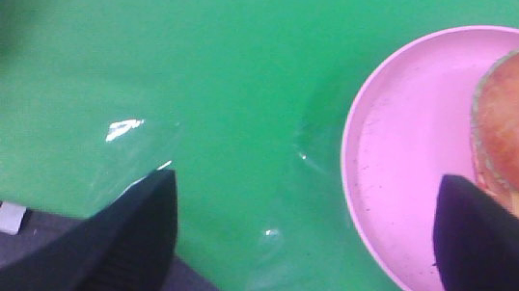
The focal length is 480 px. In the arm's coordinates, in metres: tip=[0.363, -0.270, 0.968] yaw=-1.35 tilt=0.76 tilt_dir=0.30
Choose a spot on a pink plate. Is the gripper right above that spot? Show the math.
Pink plate: at (405, 156)
Spot straight below the gripper: (325, 254)
Offset right in the image: about 0.057 m
Offset up in the image: about 0.064 m
Image right, in the arm's axes = (cos(yaw), sin(yaw)) = (cos(-1.35), sin(-1.35)) = (0.219, -0.976)
Image up, in the arm's axes = (-sin(yaw), cos(yaw)) = (0.976, 0.219)
Move = offset right * image right + offset up * image up = 0.057 * (0.219, -0.976) + 0.064 * (0.976, 0.219) = (0.075, -0.042) m
Target = tip + move = (0.363, -0.270) + (0.075, -0.042) = (0.438, -0.312) m
Length of the move = sqrt(0.075^2 + (-0.042)^2) = 0.086 m
Lined up (within 0.02 m)? 0.086 >= 0.02, so no
